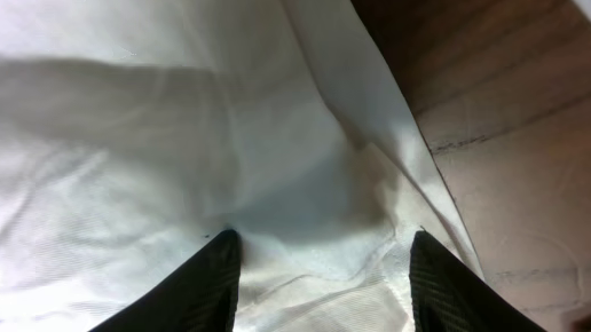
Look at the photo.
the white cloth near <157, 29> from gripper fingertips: 77 millimetres
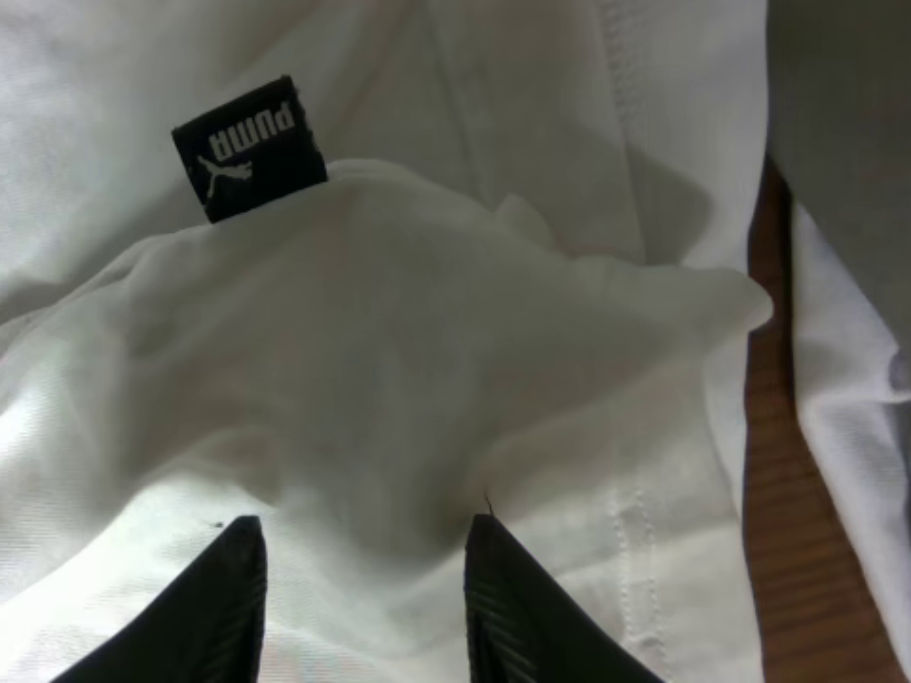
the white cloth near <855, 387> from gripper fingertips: 95 millimetres
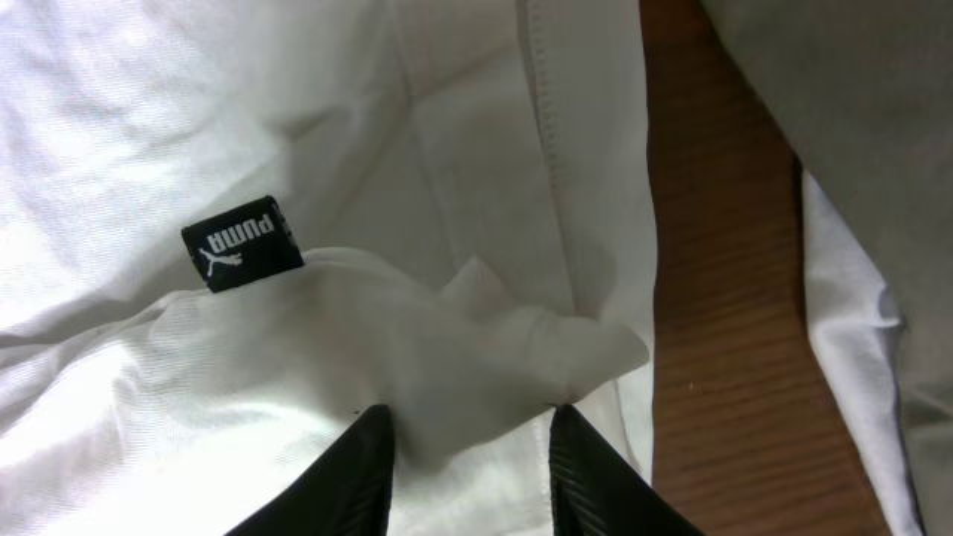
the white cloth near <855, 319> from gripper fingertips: 95 millimetres
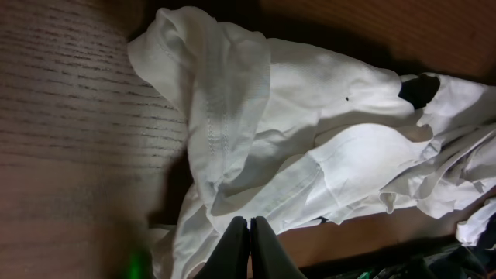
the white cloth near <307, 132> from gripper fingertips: 83 millimetres
